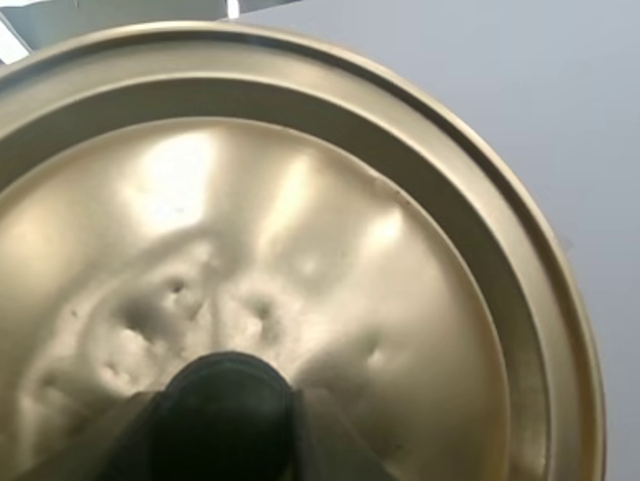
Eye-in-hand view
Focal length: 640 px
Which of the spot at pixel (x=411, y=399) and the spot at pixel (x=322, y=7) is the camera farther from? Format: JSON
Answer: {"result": "spot at pixel (x=322, y=7)"}
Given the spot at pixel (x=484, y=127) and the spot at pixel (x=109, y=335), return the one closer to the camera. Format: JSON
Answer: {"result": "spot at pixel (x=109, y=335)"}
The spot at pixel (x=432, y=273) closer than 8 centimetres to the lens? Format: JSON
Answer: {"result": false}
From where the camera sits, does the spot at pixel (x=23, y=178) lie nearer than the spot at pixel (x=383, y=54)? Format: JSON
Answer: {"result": true}
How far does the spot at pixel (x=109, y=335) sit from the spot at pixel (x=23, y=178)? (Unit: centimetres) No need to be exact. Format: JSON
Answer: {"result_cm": 4}
